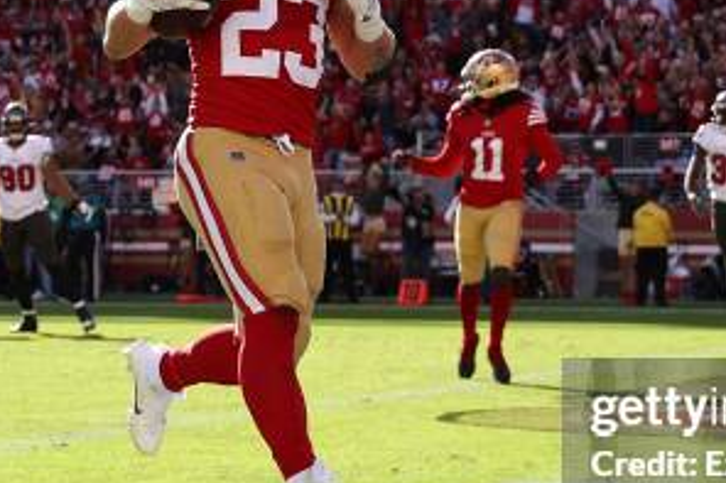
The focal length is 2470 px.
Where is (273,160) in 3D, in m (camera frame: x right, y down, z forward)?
(-0.26, -0.23, 7.18)

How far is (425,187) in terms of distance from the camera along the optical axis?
32.1 metres

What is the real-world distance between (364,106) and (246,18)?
26.4m

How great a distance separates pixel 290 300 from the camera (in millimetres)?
7045

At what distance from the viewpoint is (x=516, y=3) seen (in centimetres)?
3393

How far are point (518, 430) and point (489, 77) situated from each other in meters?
4.52

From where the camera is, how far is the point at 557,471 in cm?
985

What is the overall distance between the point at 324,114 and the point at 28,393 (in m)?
19.6

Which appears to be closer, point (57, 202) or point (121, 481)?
point (121, 481)

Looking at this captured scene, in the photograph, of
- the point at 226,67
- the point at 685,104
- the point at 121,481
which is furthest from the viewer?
the point at 685,104

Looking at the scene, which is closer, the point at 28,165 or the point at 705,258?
the point at 28,165

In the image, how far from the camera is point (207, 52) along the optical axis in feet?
23.7

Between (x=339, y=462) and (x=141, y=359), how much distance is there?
2.22 m

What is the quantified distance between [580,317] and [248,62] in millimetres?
18475

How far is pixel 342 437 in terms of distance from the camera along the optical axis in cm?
1135

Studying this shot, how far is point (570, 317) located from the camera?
83.5 feet

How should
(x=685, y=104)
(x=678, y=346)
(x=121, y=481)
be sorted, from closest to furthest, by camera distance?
(x=121, y=481), (x=678, y=346), (x=685, y=104)

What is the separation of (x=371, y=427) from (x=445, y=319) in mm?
13033

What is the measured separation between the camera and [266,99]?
23.7 feet

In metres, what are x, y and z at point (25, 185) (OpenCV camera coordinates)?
(-3.00, -0.50, 22.11)

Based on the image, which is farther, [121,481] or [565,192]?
[565,192]

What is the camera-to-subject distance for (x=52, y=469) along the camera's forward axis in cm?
990

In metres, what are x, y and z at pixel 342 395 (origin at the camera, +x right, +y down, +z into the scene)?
(-0.12, 0.88, 14.07)
